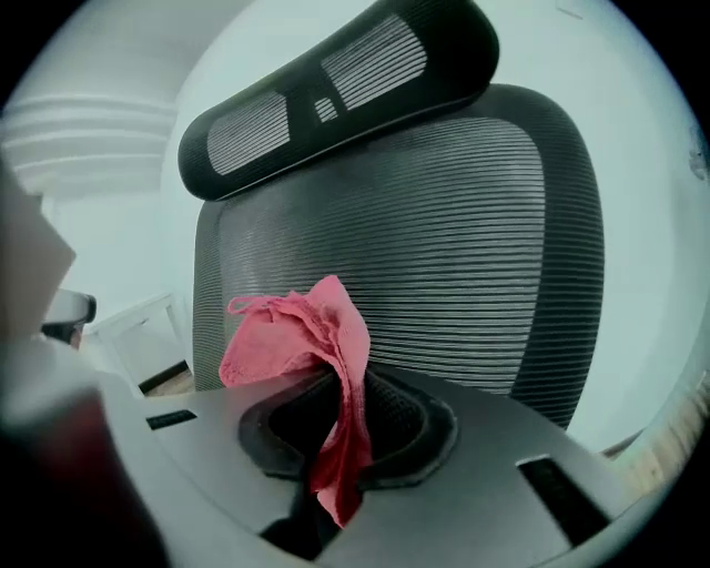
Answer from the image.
Comparing how far the point at <294, 374> and the point at <314, 139> are from the camera, the farther is the point at <314, 139>.
Comparing how far the point at <273, 200> and the point at <509, 256> are from the camera, the farther is the point at <273, 200>.
Comparing how far the point at <381, 217> and the point at <301, 391> are from the camera, the farther is the point at <381, 217>.
The Euclidean distance from the point at <294, 374> to the point at <381, 217> measures 5 in.
In the real scene, the point at <509, 256> and the point at <301, 391> are separated by 6 in, point to point.
The estimated distance from the point at <273, 200> to the point at <393, 264> is 6 in.
The camera depth at the point at <393, 264> is 5 in.
